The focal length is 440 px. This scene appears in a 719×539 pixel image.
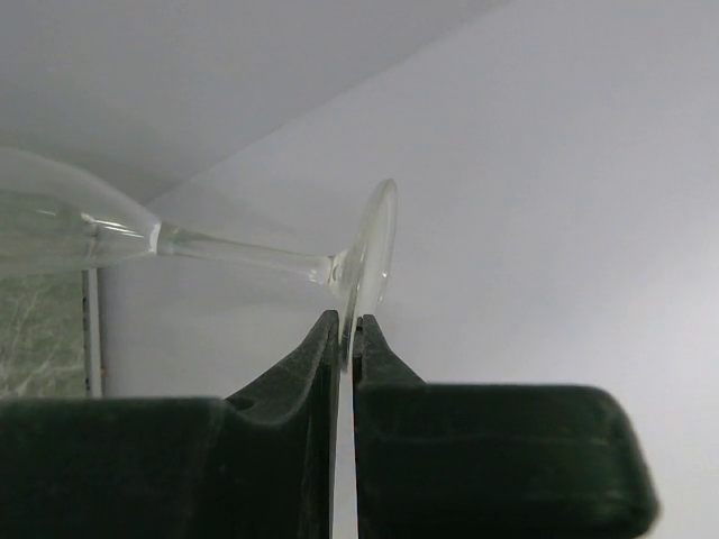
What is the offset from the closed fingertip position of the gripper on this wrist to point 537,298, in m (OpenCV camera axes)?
(0.129, 0.007, 0.177)

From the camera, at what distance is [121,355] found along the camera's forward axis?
53.6 centimetres

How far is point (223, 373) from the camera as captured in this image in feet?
1.51

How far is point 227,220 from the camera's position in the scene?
1.598 feet

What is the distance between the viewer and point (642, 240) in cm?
29.9

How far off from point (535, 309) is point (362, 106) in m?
0.25

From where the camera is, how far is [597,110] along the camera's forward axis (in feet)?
1.06

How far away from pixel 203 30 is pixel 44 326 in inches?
13.88

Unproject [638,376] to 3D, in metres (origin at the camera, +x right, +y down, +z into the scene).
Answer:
(0.179, 0.073, 0.290)

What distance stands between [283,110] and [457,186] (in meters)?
0.20

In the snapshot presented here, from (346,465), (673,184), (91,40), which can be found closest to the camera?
(346,465)

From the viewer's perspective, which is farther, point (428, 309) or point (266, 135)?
point (266, 135)

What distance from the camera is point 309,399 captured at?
0.245 feet

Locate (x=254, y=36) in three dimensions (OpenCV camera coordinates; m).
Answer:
(-0.094, -0.191, 0.363)

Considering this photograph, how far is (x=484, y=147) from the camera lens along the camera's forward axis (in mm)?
361

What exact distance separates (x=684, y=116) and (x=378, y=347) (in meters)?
0.31

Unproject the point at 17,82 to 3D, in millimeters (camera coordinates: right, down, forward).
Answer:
(-298, -156, 371)

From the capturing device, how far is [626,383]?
29.2cm

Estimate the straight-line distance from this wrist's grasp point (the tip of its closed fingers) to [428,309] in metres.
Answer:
0.22

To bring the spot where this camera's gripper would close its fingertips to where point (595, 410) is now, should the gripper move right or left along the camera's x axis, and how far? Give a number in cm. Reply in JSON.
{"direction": "right", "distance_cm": 2.1}

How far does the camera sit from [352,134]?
0.42m

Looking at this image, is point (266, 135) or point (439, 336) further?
point (266, 135)

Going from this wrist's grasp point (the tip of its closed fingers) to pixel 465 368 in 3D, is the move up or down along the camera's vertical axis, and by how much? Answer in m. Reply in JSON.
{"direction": "down", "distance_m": 0.063}

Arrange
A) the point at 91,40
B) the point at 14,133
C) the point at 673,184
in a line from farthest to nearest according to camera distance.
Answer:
1. the point at 14,133
2. the point at 91,40
3. the point at 673,184

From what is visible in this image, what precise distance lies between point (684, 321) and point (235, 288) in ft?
1.28

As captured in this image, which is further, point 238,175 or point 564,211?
point 238,175

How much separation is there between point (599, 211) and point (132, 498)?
1.125 ft
